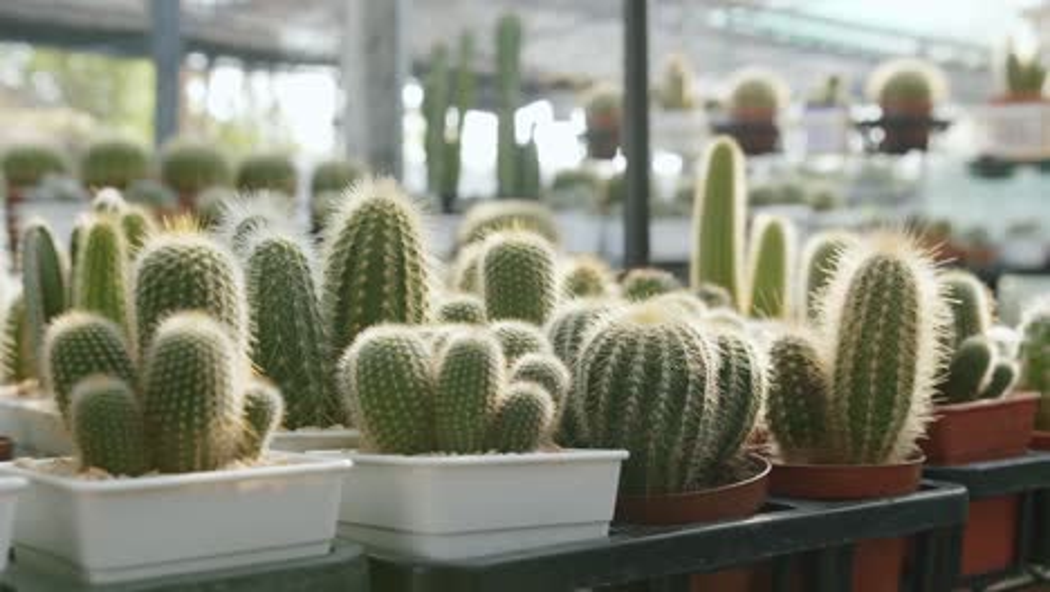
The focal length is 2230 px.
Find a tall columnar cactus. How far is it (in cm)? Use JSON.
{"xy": [882, 348], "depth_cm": 135.6}
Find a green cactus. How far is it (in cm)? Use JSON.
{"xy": [290, 330], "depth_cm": 132.5}
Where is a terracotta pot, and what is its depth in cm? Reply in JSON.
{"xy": [981, 431], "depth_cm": 145.1}
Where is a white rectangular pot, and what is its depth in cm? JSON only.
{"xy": [479, 501], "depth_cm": 115.2}
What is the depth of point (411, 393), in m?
1.188
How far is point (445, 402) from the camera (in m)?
1.180
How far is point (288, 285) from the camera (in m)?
1.327
